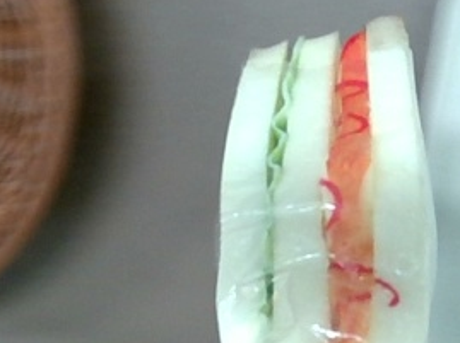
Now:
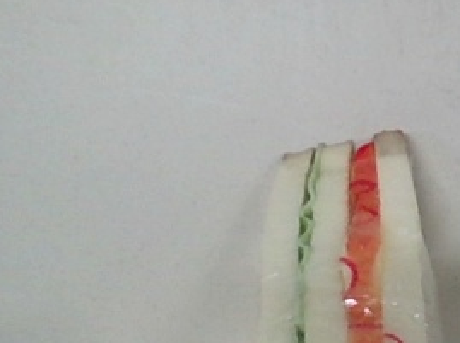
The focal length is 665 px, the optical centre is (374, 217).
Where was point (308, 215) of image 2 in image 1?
moved
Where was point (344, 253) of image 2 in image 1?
moved
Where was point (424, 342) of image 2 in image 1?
moved
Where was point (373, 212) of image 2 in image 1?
moved
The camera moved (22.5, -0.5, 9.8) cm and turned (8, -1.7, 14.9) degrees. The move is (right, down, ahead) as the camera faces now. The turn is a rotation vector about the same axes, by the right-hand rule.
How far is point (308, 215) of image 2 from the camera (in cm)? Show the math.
Same point in image 1: it moved, so can't triangulate
Depth ≈ 20.3 cm
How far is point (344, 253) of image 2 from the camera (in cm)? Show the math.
Same point in image 1: it moved, so can't triangulate
Depth ≈ 18.8 cm
